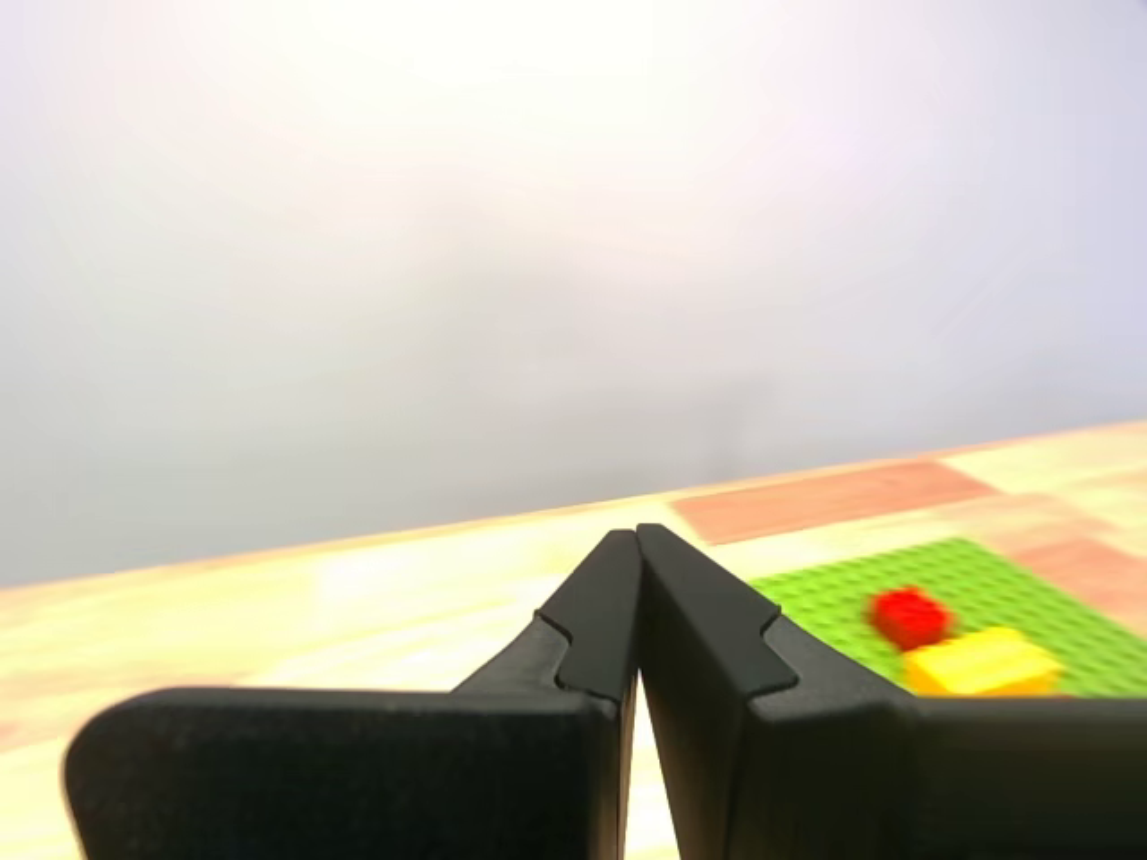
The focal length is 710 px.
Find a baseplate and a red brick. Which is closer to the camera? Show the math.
Baseplate: pixel (993, 584), depth ~ 45.3 cm
Red brick: pixel (911, 617), depth ~ 38.8 cm
Comparison: 38.8 < 45.3
Answer: red brick
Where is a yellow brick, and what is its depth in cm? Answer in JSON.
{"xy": [979, 660], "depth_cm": 35.6}
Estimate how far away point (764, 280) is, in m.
1.16
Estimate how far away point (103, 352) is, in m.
0.88
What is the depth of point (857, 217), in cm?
117.4
